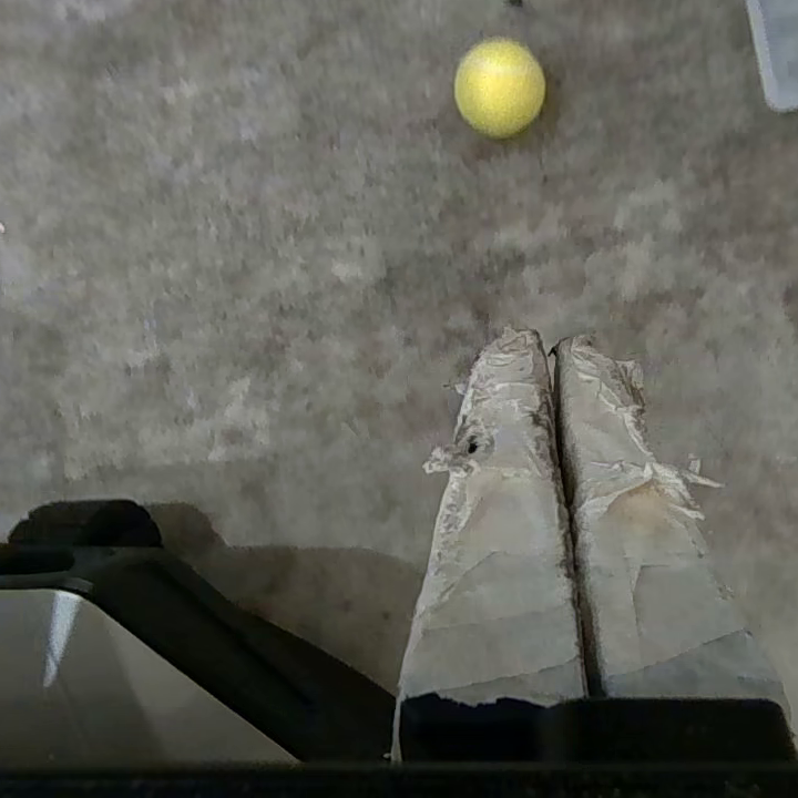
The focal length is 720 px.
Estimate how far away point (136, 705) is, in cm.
33.7
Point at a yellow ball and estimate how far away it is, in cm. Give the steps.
Location: (501, 73)
Endpoints: (466, 54), (532, 120)
Span in the image = √((532 − 466)² + (120 − 54)²) = 93 px
Actual span ≈ 6.6 cm
Depth = focal length × actual span / span in the image = 720 × 6.6 / 93 = 51.1 cm
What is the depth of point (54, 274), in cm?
59.1
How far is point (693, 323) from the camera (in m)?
0.56
